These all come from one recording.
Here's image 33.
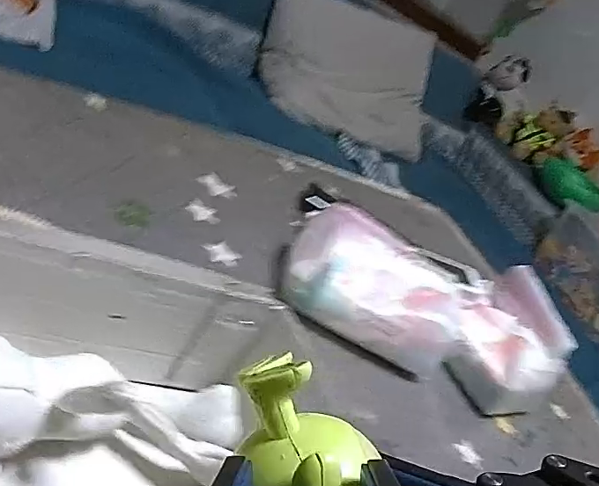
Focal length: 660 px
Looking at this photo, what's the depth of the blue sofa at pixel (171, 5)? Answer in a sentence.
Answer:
It's about 181.1 centimetres away.
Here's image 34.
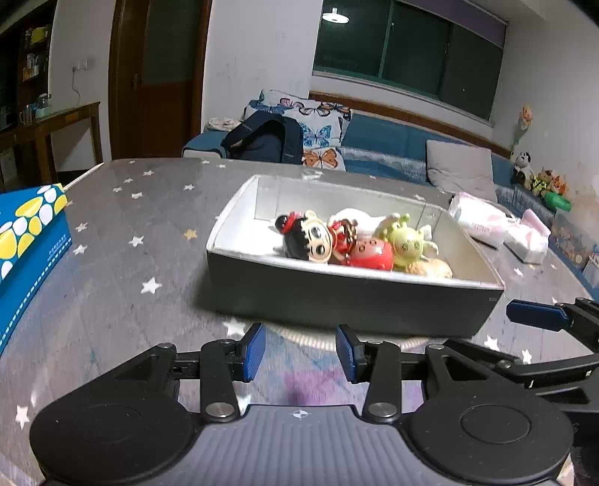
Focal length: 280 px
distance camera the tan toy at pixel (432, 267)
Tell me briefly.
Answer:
Depth: 28.8 centimetres.
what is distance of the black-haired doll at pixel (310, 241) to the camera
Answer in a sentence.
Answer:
I'd say 28.8 centimetres.
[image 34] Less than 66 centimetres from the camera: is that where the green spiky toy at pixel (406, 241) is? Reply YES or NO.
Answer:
YES.
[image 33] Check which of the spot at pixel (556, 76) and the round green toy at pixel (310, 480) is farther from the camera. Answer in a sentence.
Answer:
That would be the spot at pixel (556, 76).
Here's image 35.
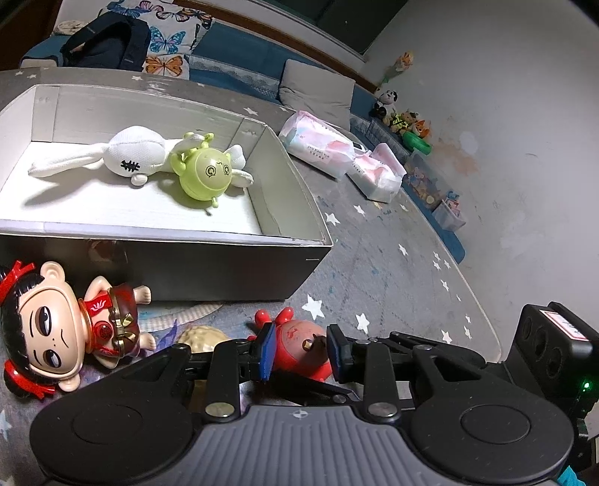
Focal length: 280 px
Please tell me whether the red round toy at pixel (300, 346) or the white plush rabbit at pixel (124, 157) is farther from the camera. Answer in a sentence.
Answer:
The white plush rabbit is the farther one.
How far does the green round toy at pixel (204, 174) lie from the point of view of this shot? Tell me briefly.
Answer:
About 22.7 centimetres from the camera.
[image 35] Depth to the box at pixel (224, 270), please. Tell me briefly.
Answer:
17.1 centimetres, roughly.
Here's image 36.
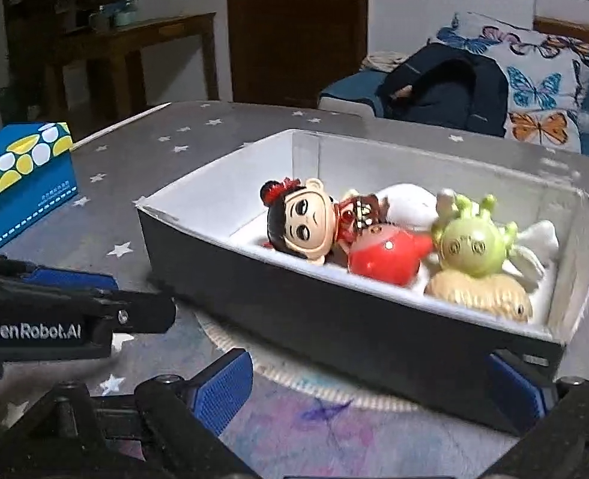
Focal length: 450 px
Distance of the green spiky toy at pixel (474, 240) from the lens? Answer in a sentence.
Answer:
I'd estimate 28.6 centimetres.
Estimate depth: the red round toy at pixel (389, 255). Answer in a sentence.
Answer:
It's roughly 28.7 centimetres from the lens.
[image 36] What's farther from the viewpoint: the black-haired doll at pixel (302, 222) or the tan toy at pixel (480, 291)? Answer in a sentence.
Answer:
The black-haired doll lies farther out.
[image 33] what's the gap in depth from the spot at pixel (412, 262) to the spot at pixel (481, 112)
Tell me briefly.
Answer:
200.8 centimetres farther.
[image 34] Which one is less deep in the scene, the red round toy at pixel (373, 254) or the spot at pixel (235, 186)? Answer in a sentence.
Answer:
The nearer one is the red round toy at pixel (373, 254).
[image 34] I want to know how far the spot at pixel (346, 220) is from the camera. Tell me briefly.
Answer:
Roughly 32.1 centimetres from the viewpoint.
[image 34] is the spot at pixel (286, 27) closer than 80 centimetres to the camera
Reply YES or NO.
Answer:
NO.
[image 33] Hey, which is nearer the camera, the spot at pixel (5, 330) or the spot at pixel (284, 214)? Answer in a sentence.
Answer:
That would be the spot at pixel (5, 330).
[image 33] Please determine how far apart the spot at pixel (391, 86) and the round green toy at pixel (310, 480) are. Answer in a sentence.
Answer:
The distance is about 205.6 centimetres.
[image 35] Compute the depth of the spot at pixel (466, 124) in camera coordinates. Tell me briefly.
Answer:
175.3 centimetres from the camera.
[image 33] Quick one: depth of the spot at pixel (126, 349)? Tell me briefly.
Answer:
About 29.4 centimetres from the camera.
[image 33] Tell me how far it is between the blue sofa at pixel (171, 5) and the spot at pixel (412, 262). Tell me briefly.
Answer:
approx 158.8 centimetres
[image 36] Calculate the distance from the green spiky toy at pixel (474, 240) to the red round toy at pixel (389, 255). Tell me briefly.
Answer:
Straight line: 6.0 centimetres.
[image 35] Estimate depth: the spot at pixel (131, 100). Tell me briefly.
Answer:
20.4 centimetres from the camera.
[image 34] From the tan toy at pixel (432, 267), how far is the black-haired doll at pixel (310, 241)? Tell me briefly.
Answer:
About 13.9 centimetres apart.
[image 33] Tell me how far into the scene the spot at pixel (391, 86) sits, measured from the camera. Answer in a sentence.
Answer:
It's 210.8 centimetres away.
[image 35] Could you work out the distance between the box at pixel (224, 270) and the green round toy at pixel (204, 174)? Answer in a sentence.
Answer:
I'd say 10.6 centimetres.
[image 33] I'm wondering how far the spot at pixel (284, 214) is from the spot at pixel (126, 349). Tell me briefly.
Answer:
Straight line: 28.6 centimetres.
